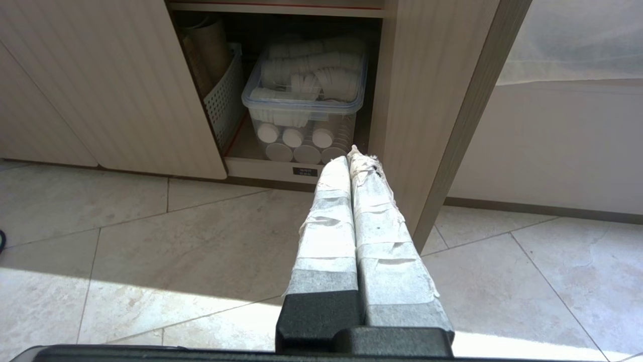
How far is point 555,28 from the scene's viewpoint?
55.4 centimetres

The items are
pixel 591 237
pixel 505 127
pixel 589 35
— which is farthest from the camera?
pixel 591 237

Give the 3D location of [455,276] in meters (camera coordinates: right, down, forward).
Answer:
(0.339, 0.238, 0.826)

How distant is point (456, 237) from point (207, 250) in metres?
0.69

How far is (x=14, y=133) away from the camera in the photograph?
3.138 ft

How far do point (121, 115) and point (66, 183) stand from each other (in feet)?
1.39

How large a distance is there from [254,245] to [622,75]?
89.0 cm

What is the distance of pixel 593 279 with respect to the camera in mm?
814

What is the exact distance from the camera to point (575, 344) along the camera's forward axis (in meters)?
0.72

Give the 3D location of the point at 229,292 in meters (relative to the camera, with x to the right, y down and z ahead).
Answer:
(-0.233, 0.272, 0.806)

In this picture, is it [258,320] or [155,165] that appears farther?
[155,165]

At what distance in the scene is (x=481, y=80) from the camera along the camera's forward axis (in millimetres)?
191

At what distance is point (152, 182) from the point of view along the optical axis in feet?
3.42

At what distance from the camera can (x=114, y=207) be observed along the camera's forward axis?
98.4cm

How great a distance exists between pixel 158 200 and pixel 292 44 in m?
0.63

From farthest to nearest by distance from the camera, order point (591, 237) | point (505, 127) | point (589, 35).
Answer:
point (591, 237), point (505, 127), point (589, 35)

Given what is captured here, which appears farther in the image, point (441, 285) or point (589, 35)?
point (441, 285)

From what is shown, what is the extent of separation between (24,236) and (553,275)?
1.46m

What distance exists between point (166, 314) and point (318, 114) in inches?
23.92

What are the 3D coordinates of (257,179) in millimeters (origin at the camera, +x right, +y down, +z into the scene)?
(-206, -11, 1022)

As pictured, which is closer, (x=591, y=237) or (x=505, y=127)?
(x=505, y=127)

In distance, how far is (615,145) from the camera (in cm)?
72.4

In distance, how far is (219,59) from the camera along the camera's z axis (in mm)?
943
